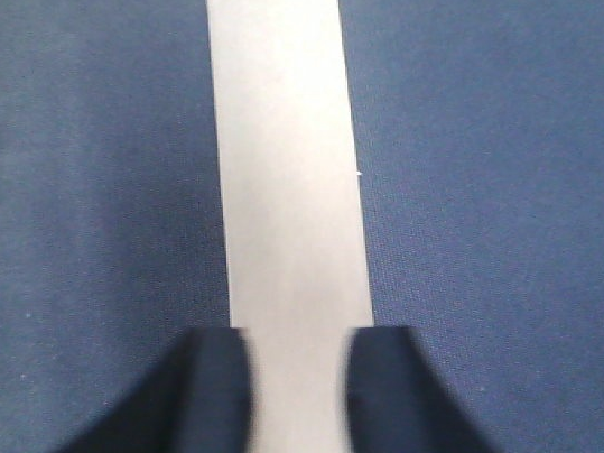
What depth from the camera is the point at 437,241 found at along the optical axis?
36.5cm

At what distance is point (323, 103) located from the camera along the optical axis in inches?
7.16

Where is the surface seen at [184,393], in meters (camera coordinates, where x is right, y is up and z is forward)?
(-0.018, -0.025, 0.086)

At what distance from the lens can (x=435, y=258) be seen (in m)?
0.363

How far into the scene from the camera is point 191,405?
0.083m

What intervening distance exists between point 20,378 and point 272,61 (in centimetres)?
26.6

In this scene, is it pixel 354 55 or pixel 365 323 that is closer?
pixel 365 323

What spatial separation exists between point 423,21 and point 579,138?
13.2 cm

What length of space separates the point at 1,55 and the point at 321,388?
34.2 centimetres

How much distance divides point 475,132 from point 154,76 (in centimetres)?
22.1

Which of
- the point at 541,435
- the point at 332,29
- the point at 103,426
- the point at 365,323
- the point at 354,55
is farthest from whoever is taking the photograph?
the point at 354,55

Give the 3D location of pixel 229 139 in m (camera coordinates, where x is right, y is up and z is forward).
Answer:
(-0.023, 0.028, 0.179)

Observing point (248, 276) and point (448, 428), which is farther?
point (248, 276)

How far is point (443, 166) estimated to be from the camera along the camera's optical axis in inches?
14.74

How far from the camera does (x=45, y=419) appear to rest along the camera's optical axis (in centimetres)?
33.7

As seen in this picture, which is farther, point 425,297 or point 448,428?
point 425,297

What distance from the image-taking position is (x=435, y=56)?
0.390 m

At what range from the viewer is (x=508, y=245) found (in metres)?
0.366

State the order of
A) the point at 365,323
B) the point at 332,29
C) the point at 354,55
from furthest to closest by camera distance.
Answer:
1. the point at 354,55
2. the point at 332,29
3. the point at 365,323

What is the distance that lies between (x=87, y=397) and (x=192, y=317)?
0.076 m

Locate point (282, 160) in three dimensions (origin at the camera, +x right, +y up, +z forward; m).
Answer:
(-0.006, 0.021, 0.177)

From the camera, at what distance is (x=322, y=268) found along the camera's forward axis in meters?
0.169
